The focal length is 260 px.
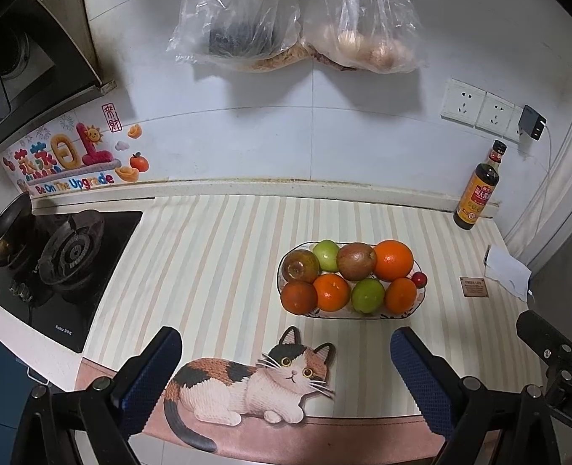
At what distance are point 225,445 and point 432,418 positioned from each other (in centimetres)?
36.4

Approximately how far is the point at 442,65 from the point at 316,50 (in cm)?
23.8

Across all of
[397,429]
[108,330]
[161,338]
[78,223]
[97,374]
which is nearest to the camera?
[161,338]

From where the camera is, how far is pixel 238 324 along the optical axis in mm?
419

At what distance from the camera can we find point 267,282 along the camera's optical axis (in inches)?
18.62

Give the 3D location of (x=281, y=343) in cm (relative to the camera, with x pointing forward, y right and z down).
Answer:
(39.5, -0.7, 18.1)

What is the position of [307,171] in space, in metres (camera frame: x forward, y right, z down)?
(0.581, 0.050, -0.139)

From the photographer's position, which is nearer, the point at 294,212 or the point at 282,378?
the point at 282,378

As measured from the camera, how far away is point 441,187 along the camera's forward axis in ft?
1.82

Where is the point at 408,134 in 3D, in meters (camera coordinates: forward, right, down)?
(0.468, 0.254, -0.207)

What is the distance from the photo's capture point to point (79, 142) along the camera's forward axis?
1.707 ft

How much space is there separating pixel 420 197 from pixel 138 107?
69.5 cm

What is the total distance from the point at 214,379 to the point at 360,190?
1.643 ft

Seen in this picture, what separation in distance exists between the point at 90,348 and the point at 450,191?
0.90 metres

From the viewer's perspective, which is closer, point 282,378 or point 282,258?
point 282,378

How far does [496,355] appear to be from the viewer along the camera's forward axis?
0.33 meters

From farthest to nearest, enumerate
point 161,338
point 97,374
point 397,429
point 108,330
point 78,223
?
1. point 78,223
2. point 108,330
3. point 97,374
4. point 397,429
5. point 161,338

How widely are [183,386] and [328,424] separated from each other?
0.24 metres

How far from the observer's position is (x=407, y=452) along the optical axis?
25.4cm

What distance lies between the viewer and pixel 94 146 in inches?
21.15

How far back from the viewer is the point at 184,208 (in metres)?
0.62

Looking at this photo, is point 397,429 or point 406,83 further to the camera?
point 406,83

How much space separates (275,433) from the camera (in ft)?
0.97
